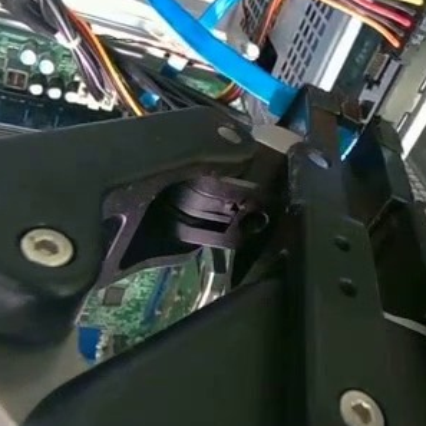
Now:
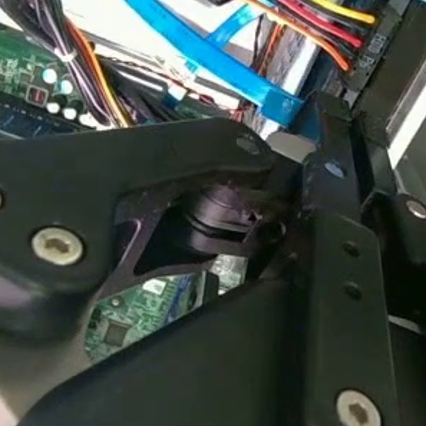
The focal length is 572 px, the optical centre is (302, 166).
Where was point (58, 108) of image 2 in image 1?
[41, 89]
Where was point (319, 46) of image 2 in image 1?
[363, 24]
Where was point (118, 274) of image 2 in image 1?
on the gripper
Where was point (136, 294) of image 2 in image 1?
hidden
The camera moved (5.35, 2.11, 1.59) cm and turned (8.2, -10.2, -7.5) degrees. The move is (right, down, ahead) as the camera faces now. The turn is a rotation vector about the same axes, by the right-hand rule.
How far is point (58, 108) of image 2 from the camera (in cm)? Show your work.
Same point in image 1: (41, 89)
Lens distortion: small
With the camera's turn undone = (41, 89) rotated by (-8.2, 10.2, 7.5) degrees = (164, 149)
Disparity in x = 164 - 58 = 106 px
Pixels from centre = 164 - 302 = -138 px
Depth = (focal length * move right - pixels from centre * move ahead) / disparity = (572 * 5.35 - (-138) * 1.59) / 106 = (3060.2 - (-219.42)) / 106 = 3279.62 / 106 = 30.9 cm
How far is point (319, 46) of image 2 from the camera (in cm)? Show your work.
Same point in image 1: (363, 24)
Lens distortion: small
With the camera's turn undone = (363, 24) rotated by (-8.2, 10.2, 7.5) degrees = (479, 121)
Disparity in x = 479 - 319 = 160 px
Pixels from centre = 479 - 302 = 177 px
Depth = (focal length * move right - pixels from centre * move ahead) / disparity = (572 * 5.35 - 177 * 1.59) / 160 = (3060.2 - 281.43) / 160 = 2778.77 / 160 = 17.4 cm
